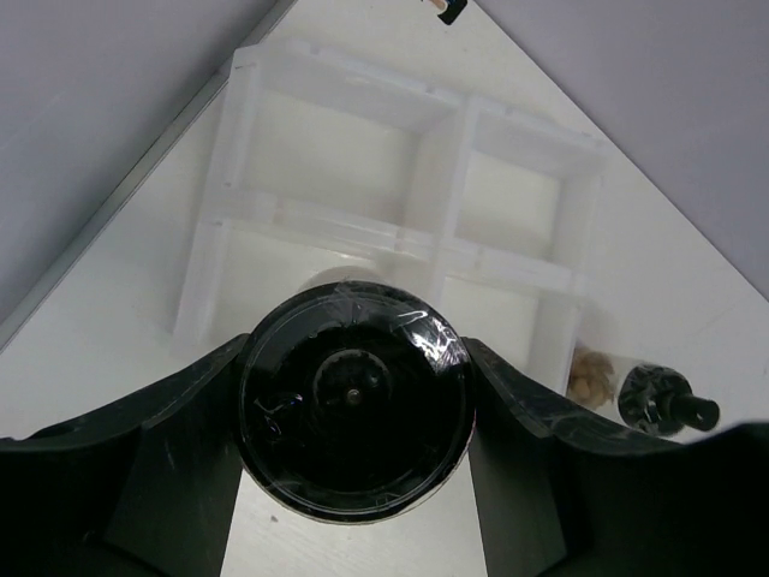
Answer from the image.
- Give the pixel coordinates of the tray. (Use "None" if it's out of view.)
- (445, 228)
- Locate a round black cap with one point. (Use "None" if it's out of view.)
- (355, 415)
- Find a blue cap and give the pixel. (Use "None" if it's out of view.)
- None
